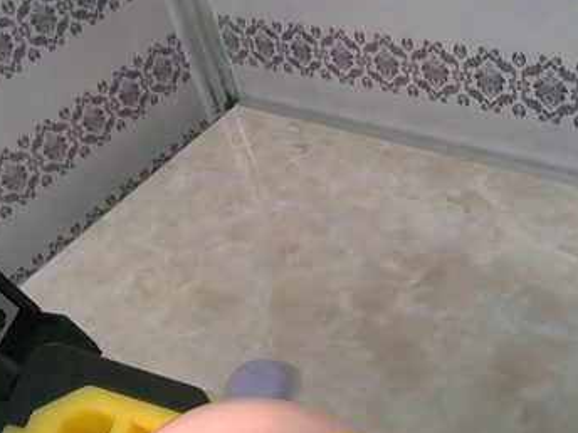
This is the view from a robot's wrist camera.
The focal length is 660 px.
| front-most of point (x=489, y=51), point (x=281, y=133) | point (x=489, y=51) |
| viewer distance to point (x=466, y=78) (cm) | 67 |
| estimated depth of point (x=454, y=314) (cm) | 54 |
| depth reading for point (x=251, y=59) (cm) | 87 |
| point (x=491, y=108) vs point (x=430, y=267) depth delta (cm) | 9 |
